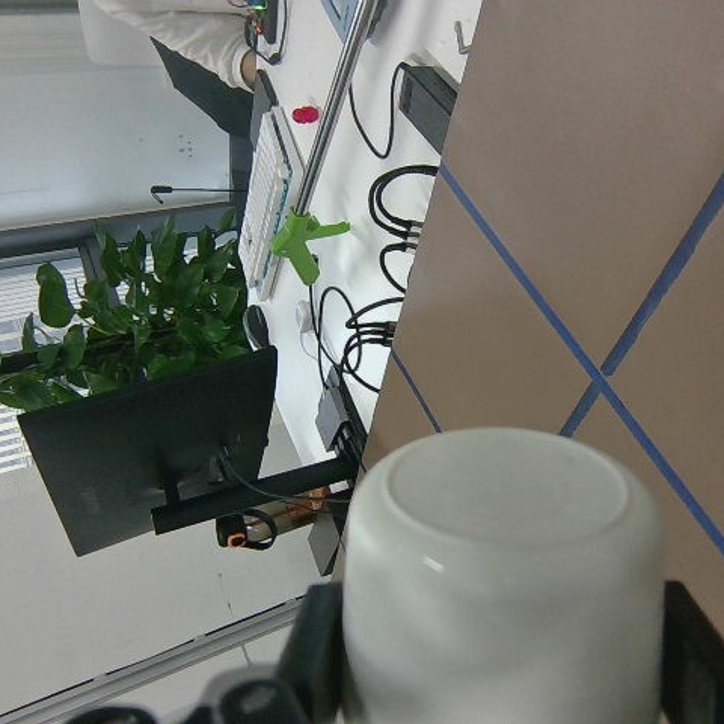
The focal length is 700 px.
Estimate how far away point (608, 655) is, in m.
0.109
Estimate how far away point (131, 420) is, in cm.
90.2
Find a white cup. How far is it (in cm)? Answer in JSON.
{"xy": [504, 557], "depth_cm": 10.6}
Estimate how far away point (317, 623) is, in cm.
13.3
